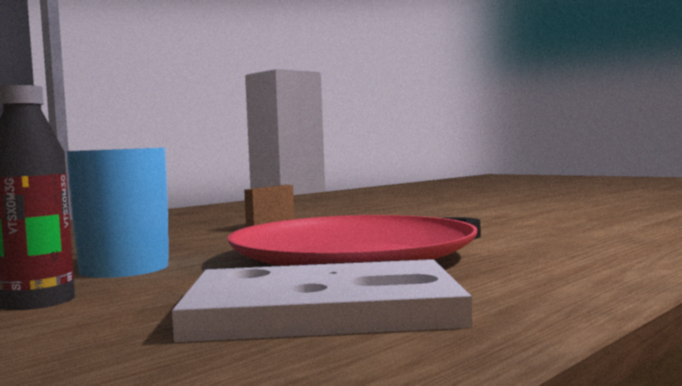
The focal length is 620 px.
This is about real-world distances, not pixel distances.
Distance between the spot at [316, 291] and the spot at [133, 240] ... 0.22 m
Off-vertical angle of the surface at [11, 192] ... 0 degrees
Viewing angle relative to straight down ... 85 degrees
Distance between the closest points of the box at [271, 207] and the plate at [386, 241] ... 0.11 m
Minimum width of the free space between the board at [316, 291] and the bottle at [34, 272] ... 0.10 m
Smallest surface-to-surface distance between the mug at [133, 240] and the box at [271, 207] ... 0.15 m
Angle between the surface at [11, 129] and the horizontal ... 67 degrees
